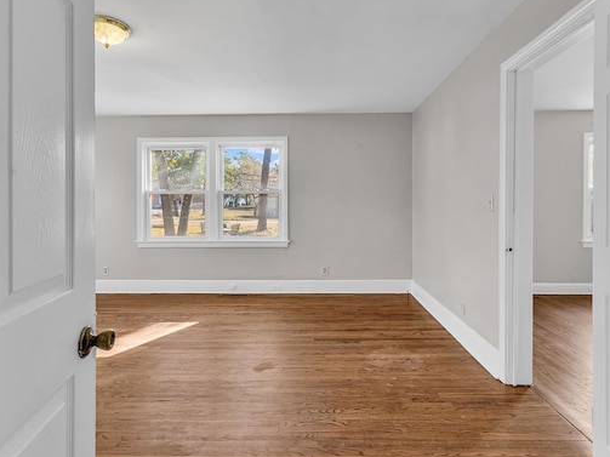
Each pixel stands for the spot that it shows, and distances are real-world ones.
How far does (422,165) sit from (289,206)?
182 cm

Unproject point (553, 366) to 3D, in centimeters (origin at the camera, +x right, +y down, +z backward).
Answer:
(186, 103, -301)

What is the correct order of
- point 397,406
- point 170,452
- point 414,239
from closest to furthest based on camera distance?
point 170,452 → point 397,406 → point 414,239

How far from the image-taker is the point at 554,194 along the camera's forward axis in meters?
5.52

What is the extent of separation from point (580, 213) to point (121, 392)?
5.87 metres

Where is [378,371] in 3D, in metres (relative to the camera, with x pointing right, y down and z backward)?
(0.53, 1.02, -2.89)

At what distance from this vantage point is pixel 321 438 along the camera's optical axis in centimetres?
207

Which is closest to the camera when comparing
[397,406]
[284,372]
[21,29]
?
[21,29]

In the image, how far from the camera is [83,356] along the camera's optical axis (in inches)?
34.1

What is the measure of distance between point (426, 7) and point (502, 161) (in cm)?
113

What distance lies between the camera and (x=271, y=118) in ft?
18.0

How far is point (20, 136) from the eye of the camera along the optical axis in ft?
2.13

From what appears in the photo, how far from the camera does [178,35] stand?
9.86ft

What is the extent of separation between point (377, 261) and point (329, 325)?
1.71m

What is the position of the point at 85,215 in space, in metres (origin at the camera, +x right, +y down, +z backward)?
(-0.48, -0.03, -0.88)

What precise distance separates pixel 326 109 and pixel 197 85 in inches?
69.0

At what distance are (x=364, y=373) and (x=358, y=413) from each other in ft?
1.87

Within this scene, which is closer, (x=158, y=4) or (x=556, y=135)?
(x=158, y=4)

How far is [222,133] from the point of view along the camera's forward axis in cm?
552

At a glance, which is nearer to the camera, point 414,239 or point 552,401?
point 552,401

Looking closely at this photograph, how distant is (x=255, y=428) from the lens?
2.17 meters

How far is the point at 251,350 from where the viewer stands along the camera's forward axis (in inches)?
132

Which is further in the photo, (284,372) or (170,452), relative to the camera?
(284,372)
